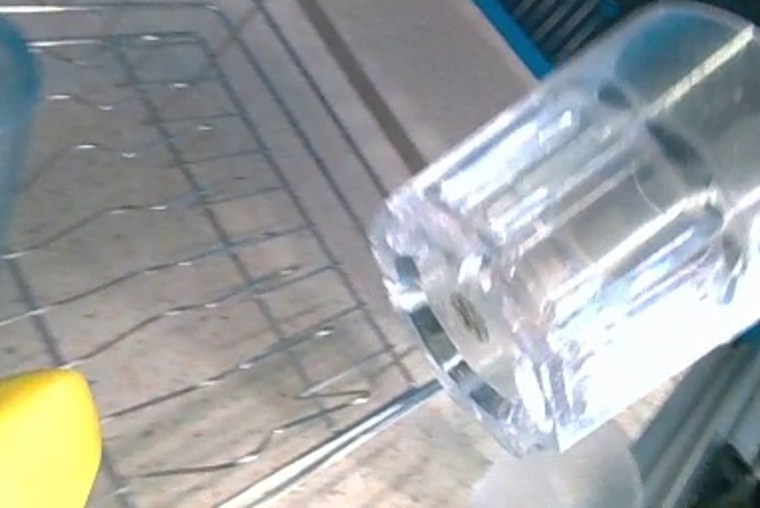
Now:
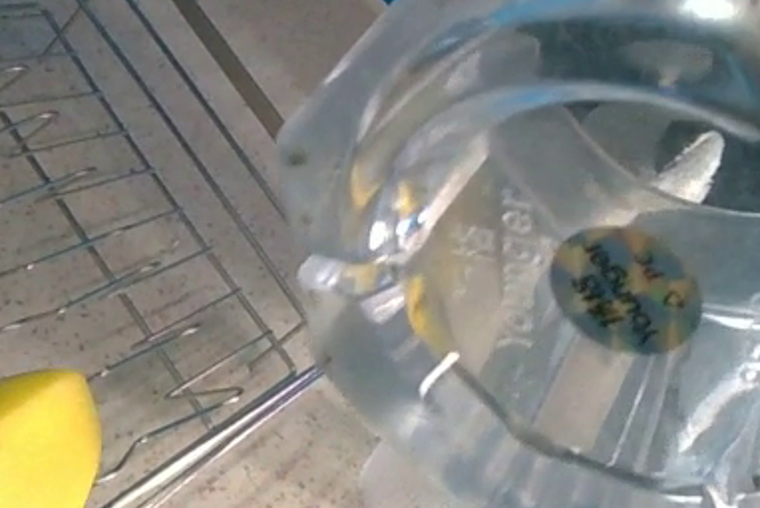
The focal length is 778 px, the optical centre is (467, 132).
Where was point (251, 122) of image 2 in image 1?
[383, 147]
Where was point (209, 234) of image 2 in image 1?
[338, 250]
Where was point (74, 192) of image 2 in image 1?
[220, 202]
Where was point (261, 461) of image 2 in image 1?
[378, 471]
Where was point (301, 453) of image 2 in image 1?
[416, 467]
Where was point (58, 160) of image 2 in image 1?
[207, 172]
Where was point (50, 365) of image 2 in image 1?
[194, 359]
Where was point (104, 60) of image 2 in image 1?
[249, 85]
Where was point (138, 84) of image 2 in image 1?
[278, 108]
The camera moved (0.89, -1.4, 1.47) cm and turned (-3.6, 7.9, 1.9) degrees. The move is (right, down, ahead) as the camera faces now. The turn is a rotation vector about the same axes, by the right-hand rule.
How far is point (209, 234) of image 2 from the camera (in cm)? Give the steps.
Same point in image 1: (338, 250)
Lens distortion: small
Corrected for the turn = (338, 250) rotated by (3.6, -7.9, -1.9) degrees = (229, 209)
Shift in y = 209 - 234 = -25 px
Pixels from centre = 209 - 132 = 77 px
Depth = (focal length * move down - pixels from centre * move ahead) / shift = (778 * (-1.4) - 77 * 1.47) / (-25) = (-1089.2 - 113.19) / (-25) = -1202.39 / (-25) = 48.1 cm
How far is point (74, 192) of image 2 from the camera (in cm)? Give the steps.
Same point in image 1: (220, 202)
Lens distortion: small
Corrected for the turn = (220, 202) rotated by (3.6, -7.9, -1.9) degrees = (99, 166)
Shift in y = 166 - 192 = -26 px
Pixels from centre = 166 - 132 = 34 px
Depth = (focal length * move down - pixels from centre * move ahead) / shift = (778 * (-1.4) - 34 * 1.47) / (-26) = (-1089.2 - 49.98) / (-26) = -1139.18 / (-26) = 43.8 cm
